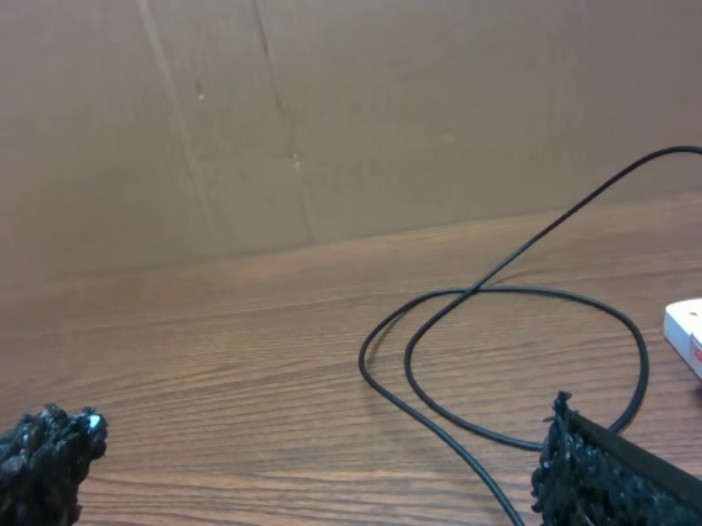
Question: Estimate depth: point 698,463.
A: 3.3 inches
B: 10.7 inches
C: 6.0 inches
Answer: B: 10.7 inches

Question: Estimate depth: point 340,138.
A: 23.2 inches
B: 45.8 inches
Answer: A: 23.2 inches

Question: Estimate depth: point 411,306.
A: 18.4 inches
B: 9.0 inches
Answer: A: 18.4 inches

Question: Estimate depth: point 228,142.
A: 12.3 inches
B: 24.0 inches
C: 6.3 inches
Answer: B: 24.0 inches

Question: Estimate depth: point 113,300.
A: 17.6 inches
B: 24.7 inches
Answer: B: 24.7 inches

Question: Estimate depth: point 160,371.
A: 17.9 inches
B: 8.3 inches
C: 3.8 inches
D: 38.5 inches
Answer: A: 17.9 inches

